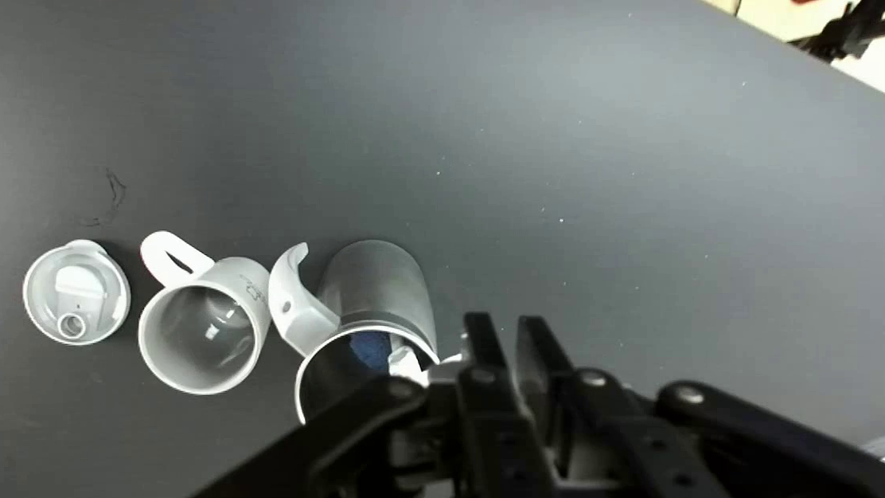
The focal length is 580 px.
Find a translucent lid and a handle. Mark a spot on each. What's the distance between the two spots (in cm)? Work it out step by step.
Translucent lid: at (75, 280), depth ≈ 51.1 cm
Handle: at (163, 245), depth ≈ 42.9 cm
Gap across the image ≈ 11.3 cm
Depth gap = 51.1 - 42.9 = 8.2 cm
Total distance = √(gap across the image² + depth gap²) = √(11.3² + 8.2²) = 14.0 cm
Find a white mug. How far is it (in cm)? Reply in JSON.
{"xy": [205, 317], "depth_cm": 51.4}
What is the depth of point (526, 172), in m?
0.520
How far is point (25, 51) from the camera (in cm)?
47.4
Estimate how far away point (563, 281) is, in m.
0.549
